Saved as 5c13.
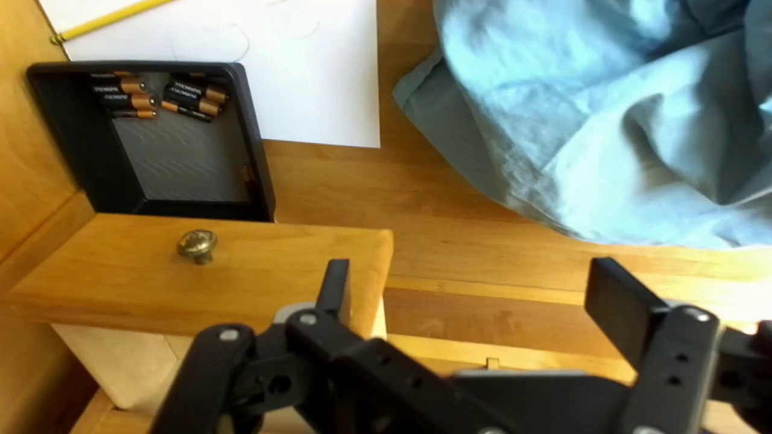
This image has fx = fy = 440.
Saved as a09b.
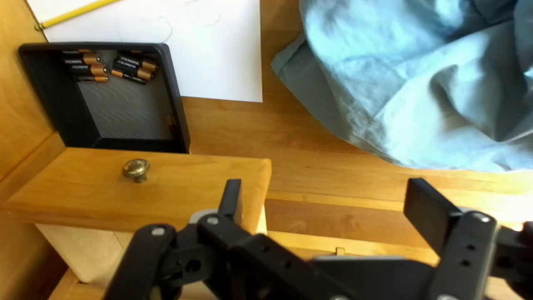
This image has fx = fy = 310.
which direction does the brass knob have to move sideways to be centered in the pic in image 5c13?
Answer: right
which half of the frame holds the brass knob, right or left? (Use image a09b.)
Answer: left
